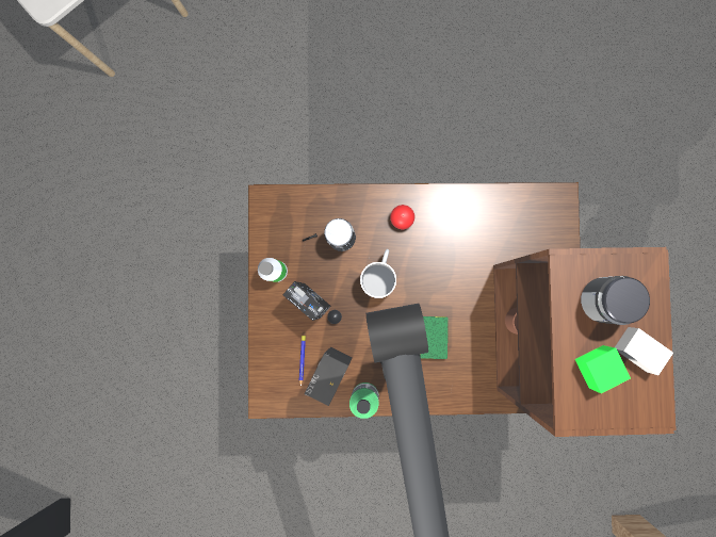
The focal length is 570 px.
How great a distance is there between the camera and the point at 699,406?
221.4 cm

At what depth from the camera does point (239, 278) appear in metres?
2.316

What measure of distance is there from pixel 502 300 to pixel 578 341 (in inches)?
18.64

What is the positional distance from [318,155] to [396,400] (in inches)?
66.25

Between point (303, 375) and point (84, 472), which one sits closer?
point (303, 375)

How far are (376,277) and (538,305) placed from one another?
420 mm

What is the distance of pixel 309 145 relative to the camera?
2.332 meters

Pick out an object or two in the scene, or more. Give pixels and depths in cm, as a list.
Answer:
- jar (615, 299): 83.1 cm
- mug (378, 278): 142.1 cm
- box (328, 375): 125.1 cm
- bottle (364, 400): 127.6 cm

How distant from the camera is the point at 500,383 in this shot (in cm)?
139.0

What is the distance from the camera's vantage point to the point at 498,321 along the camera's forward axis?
1.398 meters

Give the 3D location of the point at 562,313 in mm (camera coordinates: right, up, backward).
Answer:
(339, -75, -932)

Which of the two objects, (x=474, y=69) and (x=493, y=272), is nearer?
(x=493, y=272)

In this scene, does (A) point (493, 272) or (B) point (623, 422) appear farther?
(A) point (493, 272)

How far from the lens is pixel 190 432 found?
2293 mm

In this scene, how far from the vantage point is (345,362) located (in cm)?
127.1

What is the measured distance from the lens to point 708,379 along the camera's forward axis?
2218 millimetres

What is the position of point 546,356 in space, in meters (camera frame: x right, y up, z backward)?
(0.388, -0.181, -1.159)

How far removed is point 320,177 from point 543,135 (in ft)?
3.042
